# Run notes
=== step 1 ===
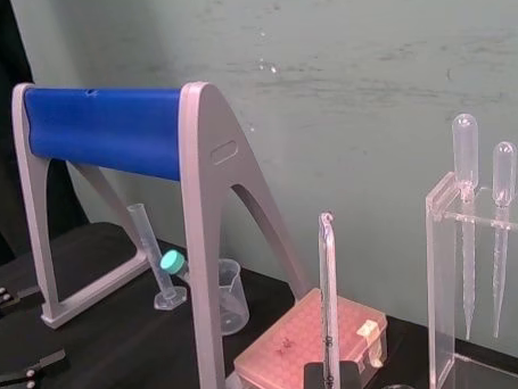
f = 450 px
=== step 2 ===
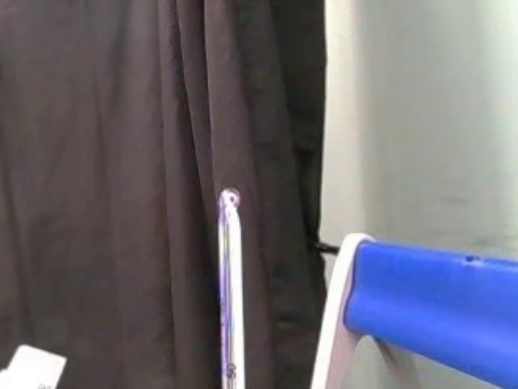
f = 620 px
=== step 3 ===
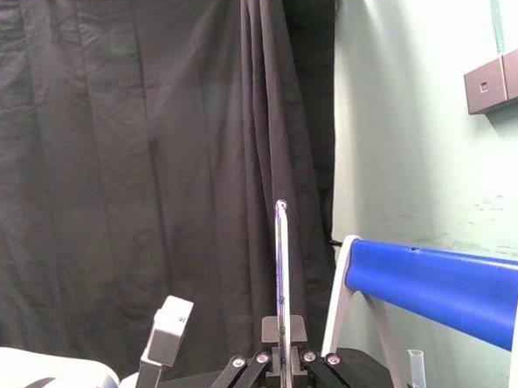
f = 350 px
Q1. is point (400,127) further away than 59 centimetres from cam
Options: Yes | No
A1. Yes

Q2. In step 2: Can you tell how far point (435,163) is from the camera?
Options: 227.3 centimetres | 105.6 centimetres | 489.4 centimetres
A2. 105.6 centimetres

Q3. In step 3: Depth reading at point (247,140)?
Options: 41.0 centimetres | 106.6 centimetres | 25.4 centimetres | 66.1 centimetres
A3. 106.6 centimetres

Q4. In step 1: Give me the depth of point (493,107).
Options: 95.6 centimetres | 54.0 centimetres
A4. 54.0 centimetres

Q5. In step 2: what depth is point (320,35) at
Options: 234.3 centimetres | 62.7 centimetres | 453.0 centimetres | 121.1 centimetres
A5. 121.1 centimetres

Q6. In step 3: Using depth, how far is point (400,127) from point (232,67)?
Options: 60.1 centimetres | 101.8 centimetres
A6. 60.1 centimetres

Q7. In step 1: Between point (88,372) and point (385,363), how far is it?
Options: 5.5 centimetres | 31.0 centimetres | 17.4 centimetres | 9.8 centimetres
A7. 31.0 centimetres

